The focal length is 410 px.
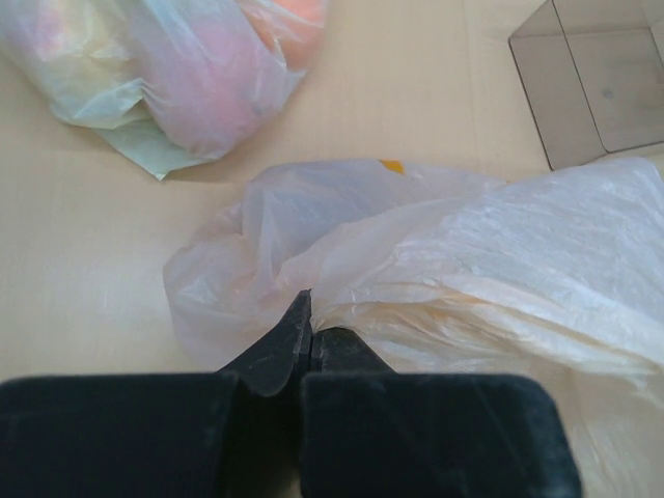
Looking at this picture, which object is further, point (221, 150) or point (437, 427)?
point (221, 150)

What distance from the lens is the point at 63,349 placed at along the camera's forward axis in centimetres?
26.3

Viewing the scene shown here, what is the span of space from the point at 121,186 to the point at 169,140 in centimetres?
5.5

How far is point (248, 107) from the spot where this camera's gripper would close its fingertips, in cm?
16.3

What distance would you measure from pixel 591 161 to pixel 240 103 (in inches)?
12.36

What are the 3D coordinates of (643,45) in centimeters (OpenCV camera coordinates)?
(36.9, -25.0, 48.1)

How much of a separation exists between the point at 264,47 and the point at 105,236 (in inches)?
6.61

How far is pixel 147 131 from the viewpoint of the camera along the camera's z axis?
0.285 m

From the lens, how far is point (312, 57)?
1.018 feet

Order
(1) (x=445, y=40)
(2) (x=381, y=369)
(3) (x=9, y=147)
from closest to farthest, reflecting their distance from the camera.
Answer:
(2) (x=381, y=369) → (3) (x=9, y=147) → (1) (x=445, y=40)

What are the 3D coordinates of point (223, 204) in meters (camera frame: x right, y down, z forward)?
(-0.084, -0.038, 0.308)

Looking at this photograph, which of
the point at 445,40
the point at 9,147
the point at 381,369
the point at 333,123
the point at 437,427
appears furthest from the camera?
the point at 445,40

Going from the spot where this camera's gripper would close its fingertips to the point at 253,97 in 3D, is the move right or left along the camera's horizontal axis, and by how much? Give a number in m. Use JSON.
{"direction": "left", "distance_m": 0.046}

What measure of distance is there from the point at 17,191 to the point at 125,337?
0.122 m

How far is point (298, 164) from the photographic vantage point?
310mm

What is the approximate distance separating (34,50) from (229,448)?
27.5 centimetres

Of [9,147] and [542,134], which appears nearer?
[9,147]

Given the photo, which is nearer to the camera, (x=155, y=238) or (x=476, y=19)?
(x=155, y=238)

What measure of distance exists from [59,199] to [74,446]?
0.305 m

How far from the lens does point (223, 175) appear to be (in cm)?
31.2

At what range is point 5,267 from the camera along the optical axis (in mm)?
262

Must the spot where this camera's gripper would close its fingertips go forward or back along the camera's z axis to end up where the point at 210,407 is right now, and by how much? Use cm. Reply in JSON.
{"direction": "back", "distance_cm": 11.7}

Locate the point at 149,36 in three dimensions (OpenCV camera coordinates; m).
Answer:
(-0.100, -0.118, 0.217)

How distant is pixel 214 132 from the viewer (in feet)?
0.820

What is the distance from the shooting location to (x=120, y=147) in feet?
0.939

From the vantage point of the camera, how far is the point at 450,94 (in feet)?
1.270

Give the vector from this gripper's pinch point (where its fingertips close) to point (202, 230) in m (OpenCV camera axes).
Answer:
(-0.091, -0.034, 0.147)
